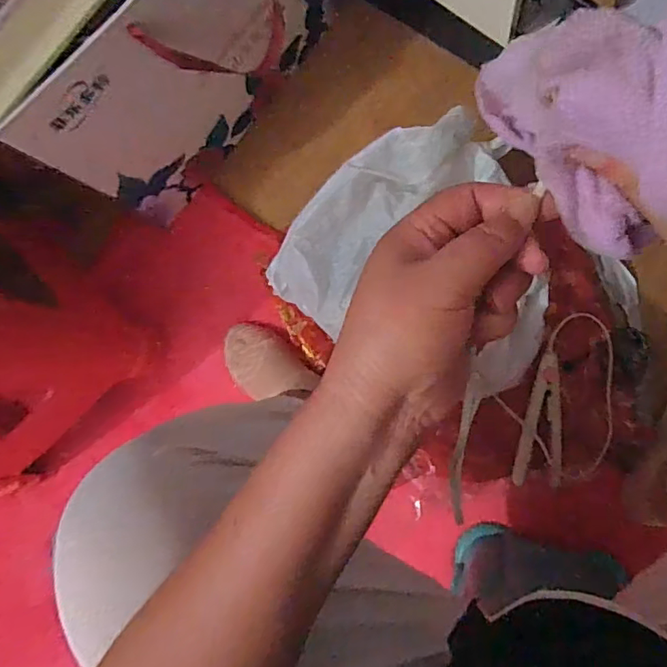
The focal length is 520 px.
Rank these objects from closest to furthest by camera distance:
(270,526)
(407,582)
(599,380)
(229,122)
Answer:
(270,526), (407,582), (599,380), (229,122)

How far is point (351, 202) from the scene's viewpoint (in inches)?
22.92

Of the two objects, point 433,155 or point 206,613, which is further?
point 433,155

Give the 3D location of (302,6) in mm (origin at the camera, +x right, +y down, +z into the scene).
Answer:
(-40, -466, 714)

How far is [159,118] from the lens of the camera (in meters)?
0.672

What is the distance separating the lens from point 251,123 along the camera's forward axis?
79.4cm

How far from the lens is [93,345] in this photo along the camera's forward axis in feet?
2.642

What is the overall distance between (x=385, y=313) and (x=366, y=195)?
400 millimetres

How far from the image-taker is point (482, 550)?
68.2 centimetres

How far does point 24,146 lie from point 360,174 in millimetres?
342

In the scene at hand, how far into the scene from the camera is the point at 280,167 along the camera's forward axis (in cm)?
80.1

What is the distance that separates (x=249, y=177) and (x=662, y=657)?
2.445 feet

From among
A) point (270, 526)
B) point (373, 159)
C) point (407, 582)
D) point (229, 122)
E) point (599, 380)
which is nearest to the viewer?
point (270, 526)

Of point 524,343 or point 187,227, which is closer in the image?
point 524,343

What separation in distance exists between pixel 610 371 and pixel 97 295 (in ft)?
2.304

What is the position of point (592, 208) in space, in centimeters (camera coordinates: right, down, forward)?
(11.6, -5.6, 21.1)

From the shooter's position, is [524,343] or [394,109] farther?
[394,109]

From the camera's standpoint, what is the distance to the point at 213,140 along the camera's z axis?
2.535ft

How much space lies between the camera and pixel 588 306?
613 millimetres

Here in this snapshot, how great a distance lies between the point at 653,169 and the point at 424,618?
39.4cm

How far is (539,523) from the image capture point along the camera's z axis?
66.6 centimetres

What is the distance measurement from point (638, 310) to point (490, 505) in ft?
1.096

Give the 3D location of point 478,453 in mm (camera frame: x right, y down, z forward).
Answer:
(196, 156, 679)
